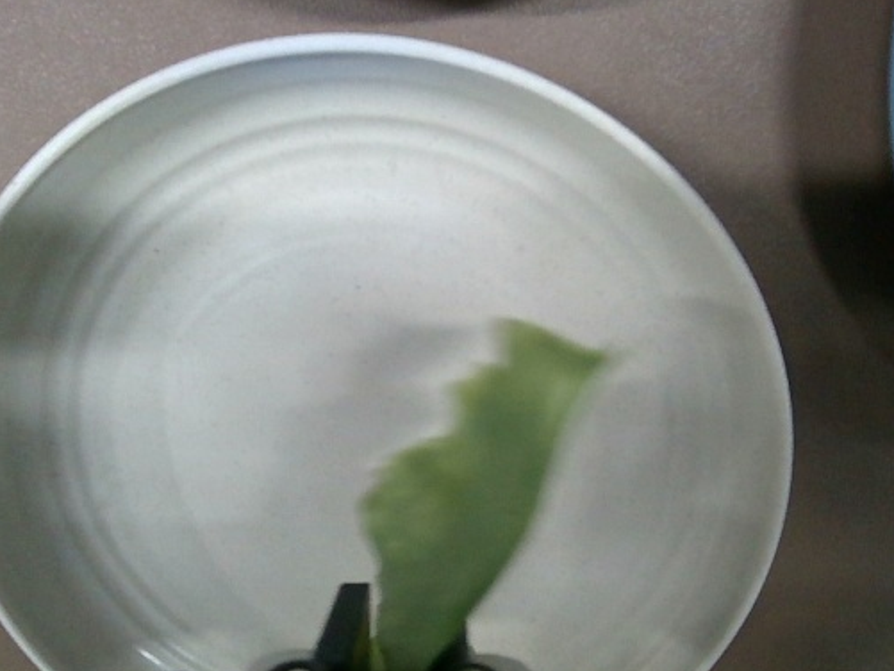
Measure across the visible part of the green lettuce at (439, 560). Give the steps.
True size ≈ 3.6 cm
Edges: (364, 528), (491, 582)
Size in the image = √((491 - 364)² + (582 - 528)²) = 138 px
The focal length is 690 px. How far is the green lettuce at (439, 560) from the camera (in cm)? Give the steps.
Depth = focal length · true size / size in the image = 690 · 3.6 / 138 = 18.0 cm
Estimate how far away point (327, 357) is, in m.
0.169
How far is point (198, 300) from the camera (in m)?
0.165
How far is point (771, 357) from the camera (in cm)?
14.4
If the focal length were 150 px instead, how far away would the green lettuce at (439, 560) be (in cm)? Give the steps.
Depth = focal length · true size / size in the image = 150 · 3.6 / 138 = 3.9 cm
